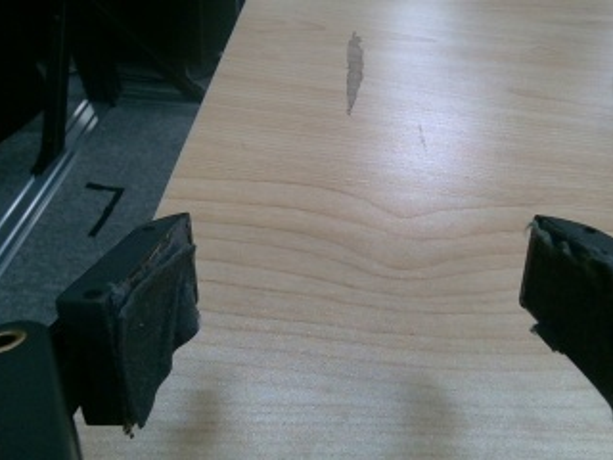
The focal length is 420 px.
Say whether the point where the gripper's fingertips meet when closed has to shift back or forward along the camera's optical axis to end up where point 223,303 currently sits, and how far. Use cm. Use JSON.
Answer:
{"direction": "forward", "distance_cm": 1.9}

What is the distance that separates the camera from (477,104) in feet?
0.716

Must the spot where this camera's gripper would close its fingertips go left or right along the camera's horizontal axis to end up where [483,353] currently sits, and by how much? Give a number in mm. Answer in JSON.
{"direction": "right", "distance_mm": 42}

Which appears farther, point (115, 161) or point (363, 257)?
point (115, 161)

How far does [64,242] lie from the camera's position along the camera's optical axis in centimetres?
115.2

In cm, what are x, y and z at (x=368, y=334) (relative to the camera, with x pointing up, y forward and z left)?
(-3.2, 12.8, -1.9)

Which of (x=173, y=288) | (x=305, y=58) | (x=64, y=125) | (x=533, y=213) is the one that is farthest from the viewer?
(x=64, y=125)

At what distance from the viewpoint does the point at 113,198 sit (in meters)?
1.273

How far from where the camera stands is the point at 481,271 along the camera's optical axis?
146 millimetres

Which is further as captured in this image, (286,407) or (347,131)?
(347,131)

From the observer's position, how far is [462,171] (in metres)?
0.182

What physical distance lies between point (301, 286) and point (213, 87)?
125 mm

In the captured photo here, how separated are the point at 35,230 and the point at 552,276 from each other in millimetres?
1357

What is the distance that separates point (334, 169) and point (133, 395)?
12.6 cm

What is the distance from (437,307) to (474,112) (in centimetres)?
12.5

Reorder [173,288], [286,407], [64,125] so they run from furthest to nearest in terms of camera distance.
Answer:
1. [64,125]
2. [286,407]
3. [173,288]

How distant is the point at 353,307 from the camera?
0.440 feet

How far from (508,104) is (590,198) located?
0.235 feet

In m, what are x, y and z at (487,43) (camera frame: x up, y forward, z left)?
(0.123, 0.269, -0.119)

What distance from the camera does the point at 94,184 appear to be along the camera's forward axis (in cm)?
130.5

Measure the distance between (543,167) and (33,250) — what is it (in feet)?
4.163

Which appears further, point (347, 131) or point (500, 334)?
point (347, 131)

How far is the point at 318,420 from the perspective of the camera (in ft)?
0.364

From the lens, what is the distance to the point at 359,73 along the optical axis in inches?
9.07

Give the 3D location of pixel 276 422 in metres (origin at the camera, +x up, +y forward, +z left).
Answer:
(-0.051, 0.110, 0.008)

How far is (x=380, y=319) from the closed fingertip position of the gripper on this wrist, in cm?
3.0

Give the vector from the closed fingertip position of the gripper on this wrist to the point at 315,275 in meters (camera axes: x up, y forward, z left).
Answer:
(-0.008, 0.028, 0.010)
